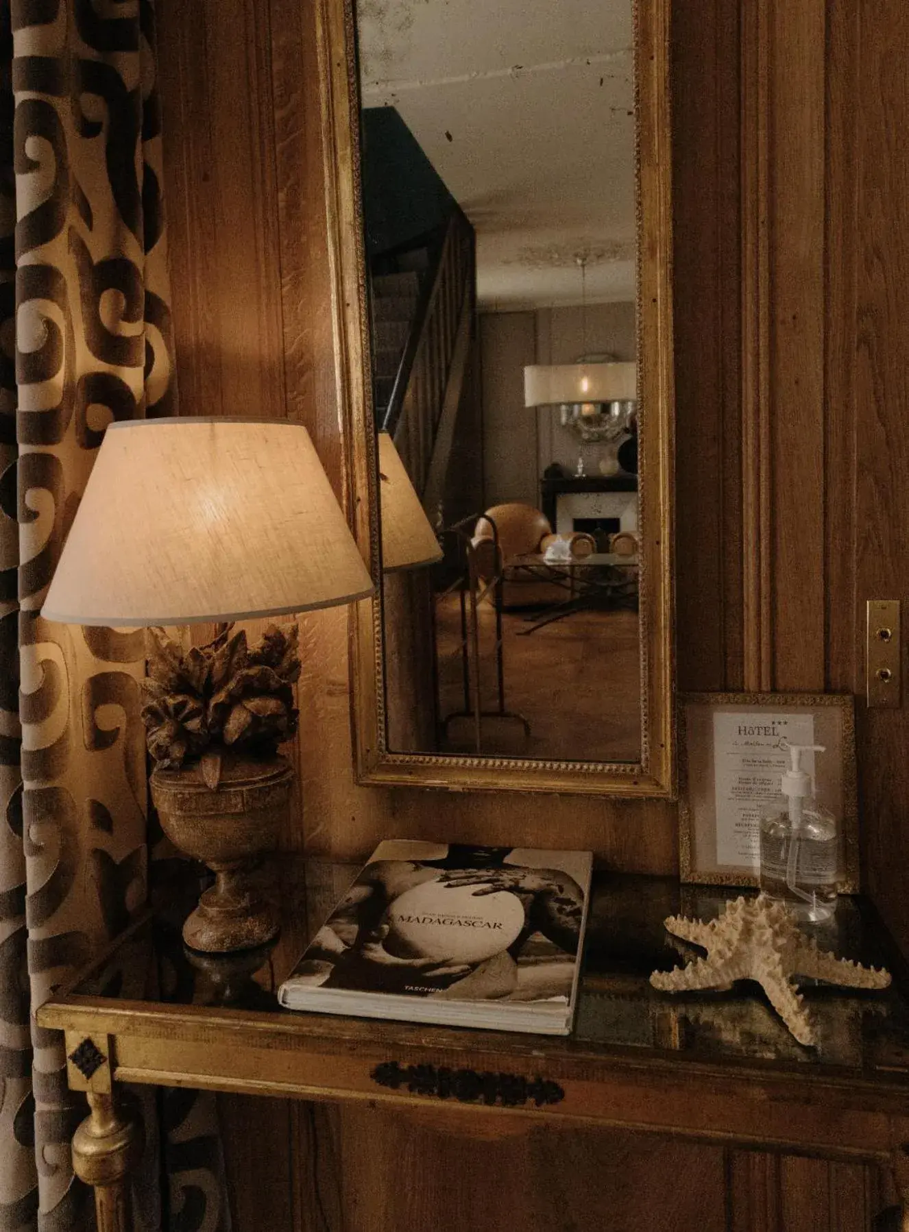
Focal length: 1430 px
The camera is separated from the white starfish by 1.31m.
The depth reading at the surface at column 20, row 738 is 1.50m.
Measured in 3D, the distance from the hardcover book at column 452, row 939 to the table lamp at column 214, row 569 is 0.42m.
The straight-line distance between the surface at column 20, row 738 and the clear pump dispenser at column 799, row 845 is 0.81m.
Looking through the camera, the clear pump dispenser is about 1.44m away.
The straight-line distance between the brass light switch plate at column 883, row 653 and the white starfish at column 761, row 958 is 0.38m.
